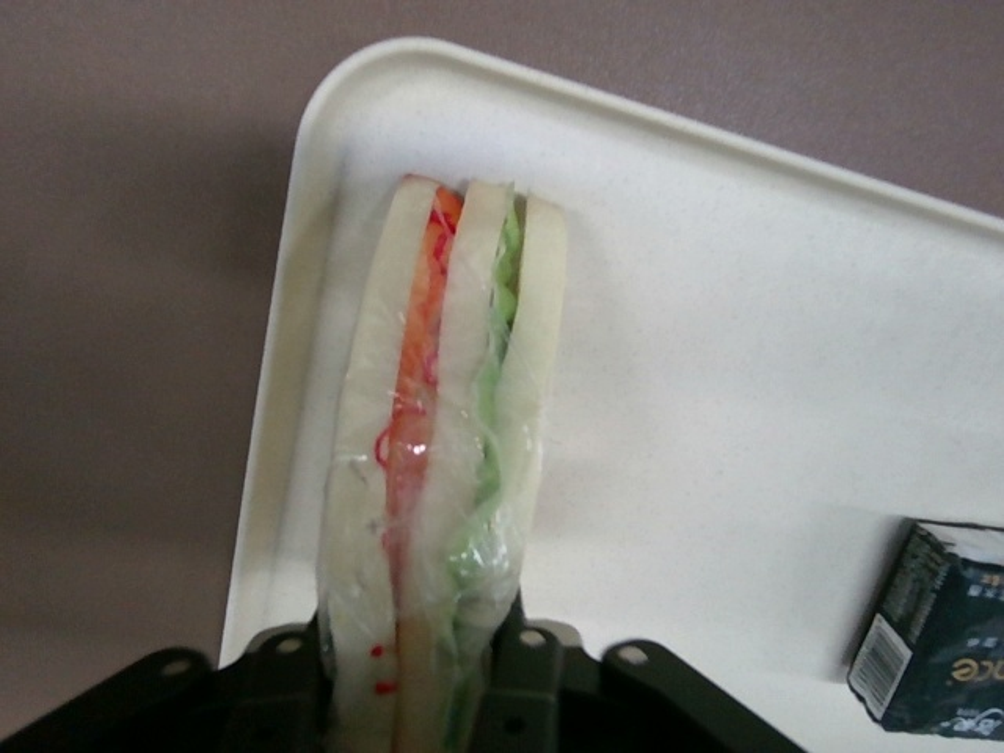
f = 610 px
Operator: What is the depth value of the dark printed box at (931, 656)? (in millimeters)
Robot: 197 mm
